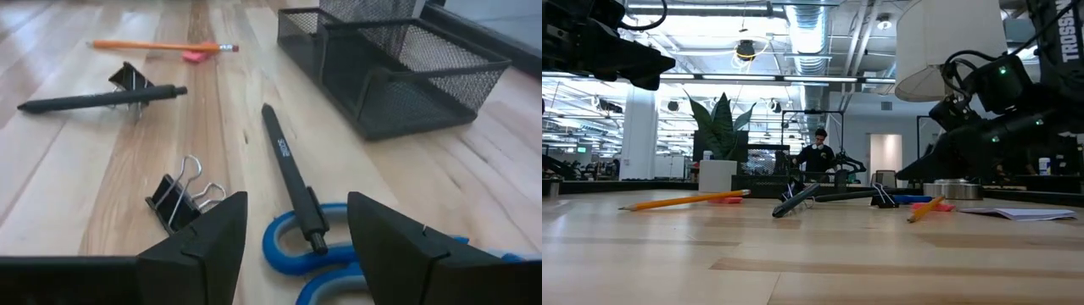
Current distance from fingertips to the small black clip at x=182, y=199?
2.6 inches

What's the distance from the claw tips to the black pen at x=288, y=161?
2.3 inches

